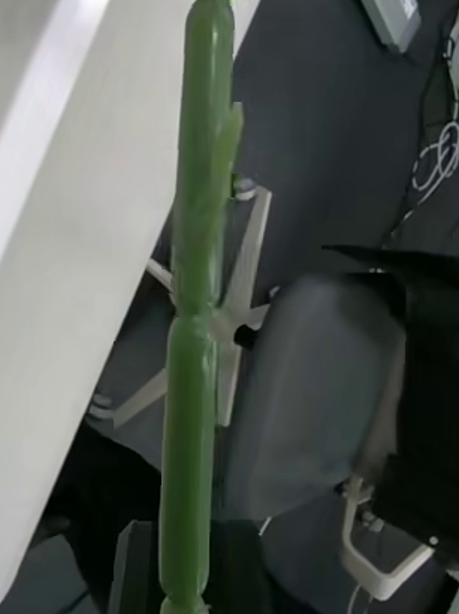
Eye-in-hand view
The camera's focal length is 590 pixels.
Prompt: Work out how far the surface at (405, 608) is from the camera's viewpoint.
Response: Roughly 398.5 centimetres.

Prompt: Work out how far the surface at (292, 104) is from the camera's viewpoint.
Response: Roughly 152.0 centimetres.

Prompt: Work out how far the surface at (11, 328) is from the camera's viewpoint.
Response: Roughly 31.3 centimetres.

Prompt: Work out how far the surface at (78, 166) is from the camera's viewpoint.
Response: Roughly 30.5 centimetres.

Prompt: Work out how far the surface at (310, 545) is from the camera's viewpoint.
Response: Roughly 266.4 centimetres.

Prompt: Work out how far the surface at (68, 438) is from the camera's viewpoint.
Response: Roughly 37.3 centimetres.

